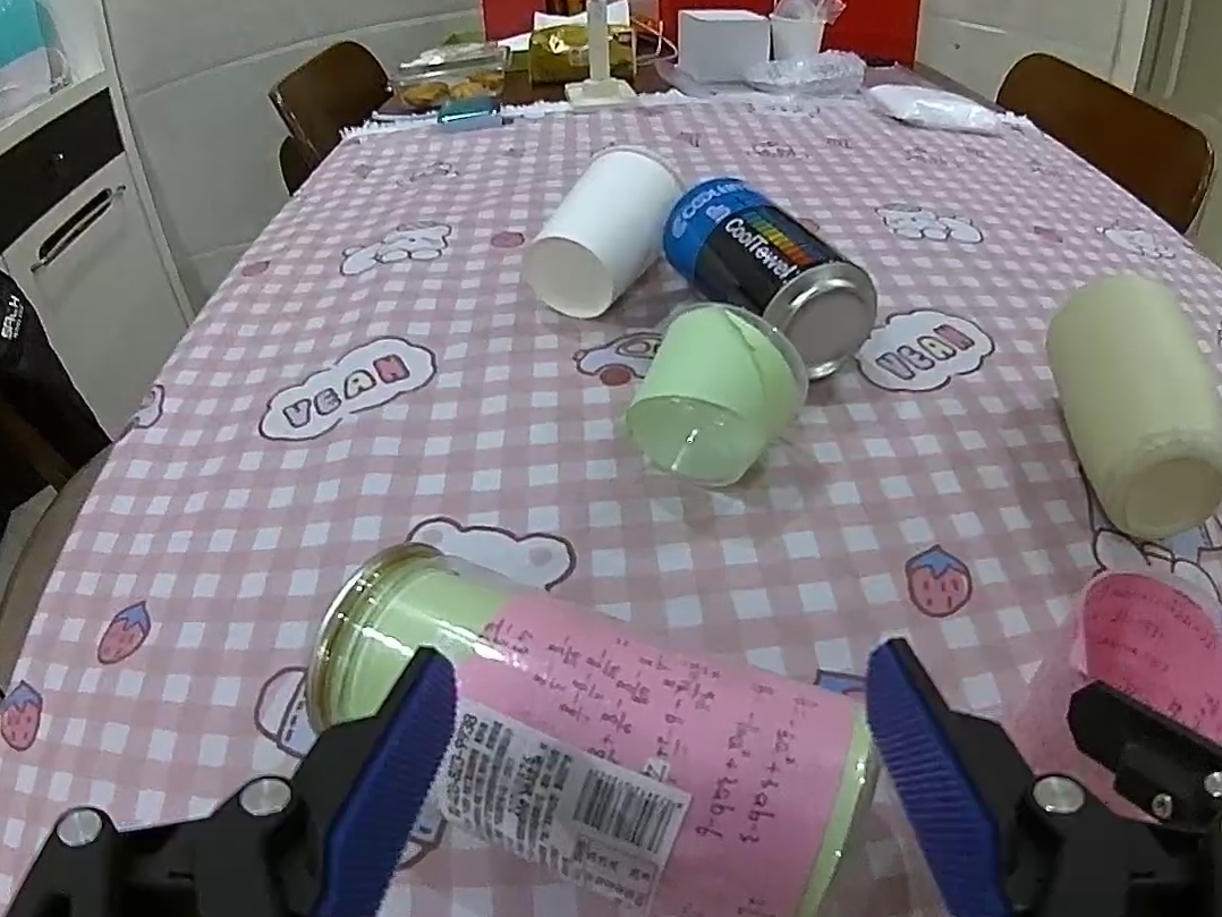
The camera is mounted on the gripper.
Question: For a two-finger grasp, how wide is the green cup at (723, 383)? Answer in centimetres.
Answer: ~5.5 cm.

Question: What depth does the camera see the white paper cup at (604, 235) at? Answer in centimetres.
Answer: ~33.5 cm.

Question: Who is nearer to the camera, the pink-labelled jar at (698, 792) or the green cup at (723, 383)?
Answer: The pink-labelled jar.

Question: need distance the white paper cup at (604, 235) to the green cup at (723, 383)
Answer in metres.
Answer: ~0.135 m.

